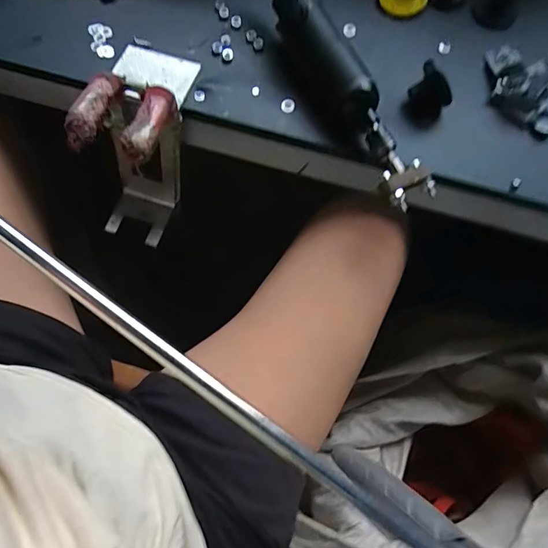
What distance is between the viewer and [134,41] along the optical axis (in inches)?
15.69

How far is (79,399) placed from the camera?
0.31 metres

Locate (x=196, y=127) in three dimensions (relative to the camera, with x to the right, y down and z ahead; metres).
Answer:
(-0.078, -0.138, 0.404)

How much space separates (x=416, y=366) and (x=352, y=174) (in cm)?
24.3

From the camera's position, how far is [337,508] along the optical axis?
0.46m

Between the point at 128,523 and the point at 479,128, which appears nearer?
the point at 128,523

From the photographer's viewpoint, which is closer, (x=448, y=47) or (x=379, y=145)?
(x=379, y=145)

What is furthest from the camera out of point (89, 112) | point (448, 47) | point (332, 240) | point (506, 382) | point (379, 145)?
point (506, 382)

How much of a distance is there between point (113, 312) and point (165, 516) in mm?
223

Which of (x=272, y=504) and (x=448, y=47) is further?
(x=448, y=47)

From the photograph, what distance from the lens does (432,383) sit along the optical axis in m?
0.55

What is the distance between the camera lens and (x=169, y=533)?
0.28 meters

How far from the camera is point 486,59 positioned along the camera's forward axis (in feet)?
1.55

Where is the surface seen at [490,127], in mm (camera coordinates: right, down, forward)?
(196, -135, 439)

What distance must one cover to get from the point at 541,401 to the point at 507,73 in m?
0.33

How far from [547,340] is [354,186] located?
12.11 inches

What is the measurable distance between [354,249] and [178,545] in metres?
0.29

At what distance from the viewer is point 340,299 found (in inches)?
16.23

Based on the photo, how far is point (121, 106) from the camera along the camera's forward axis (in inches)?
14.62

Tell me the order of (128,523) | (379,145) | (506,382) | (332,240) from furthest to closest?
(506,382)
(332,240)
(379,145)
(128,523)

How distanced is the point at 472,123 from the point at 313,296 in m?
0.22

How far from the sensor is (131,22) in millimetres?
412

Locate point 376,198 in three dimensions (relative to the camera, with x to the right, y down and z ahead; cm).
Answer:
(9.7, -7.3, 44.7)
